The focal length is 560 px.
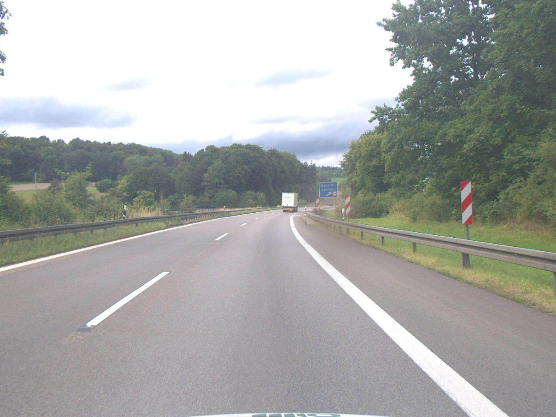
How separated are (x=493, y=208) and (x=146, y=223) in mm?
20362

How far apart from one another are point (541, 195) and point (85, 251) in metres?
17.3

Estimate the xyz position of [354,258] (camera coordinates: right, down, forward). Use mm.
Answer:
(2281, 1416, 16740)

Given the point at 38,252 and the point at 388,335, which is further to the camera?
the point at 38,252

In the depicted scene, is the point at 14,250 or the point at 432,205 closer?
the point at 14,250

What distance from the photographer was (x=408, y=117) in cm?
3024

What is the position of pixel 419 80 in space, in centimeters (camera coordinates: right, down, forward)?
(966, -831, 3833)

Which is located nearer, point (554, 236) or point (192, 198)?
point (554, 236)

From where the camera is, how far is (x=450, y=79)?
32.6m

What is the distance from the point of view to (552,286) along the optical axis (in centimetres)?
1014

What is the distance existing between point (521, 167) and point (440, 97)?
7.79 m

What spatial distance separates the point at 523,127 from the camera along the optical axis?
2590 centimetres

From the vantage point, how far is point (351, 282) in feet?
37.6

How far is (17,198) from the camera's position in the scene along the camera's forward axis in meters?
28.7

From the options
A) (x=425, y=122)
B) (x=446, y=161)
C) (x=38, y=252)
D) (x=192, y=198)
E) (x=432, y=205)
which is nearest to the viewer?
(x=38, y=252)

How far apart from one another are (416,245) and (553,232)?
22.4 ft

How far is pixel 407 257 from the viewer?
16.4m

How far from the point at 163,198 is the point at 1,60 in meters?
45.9

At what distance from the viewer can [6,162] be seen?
22.2m

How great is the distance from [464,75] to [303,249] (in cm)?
1643

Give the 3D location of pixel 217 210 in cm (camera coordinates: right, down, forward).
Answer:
(-784, 24, 7233)

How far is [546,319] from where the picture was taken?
7.83 metres

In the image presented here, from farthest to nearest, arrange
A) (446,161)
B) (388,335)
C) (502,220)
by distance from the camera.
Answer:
(446,161) → (502,220) → (388,335)
